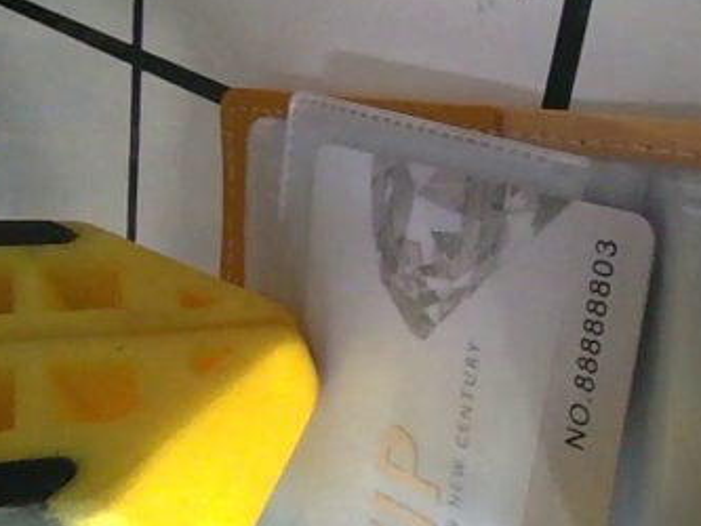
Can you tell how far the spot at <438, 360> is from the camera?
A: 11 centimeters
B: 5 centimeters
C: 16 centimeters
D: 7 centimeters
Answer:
A
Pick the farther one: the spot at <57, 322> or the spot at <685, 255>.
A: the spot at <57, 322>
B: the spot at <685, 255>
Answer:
A
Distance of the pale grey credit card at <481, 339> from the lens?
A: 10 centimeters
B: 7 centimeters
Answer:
A
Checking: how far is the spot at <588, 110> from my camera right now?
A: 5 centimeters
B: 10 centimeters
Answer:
B
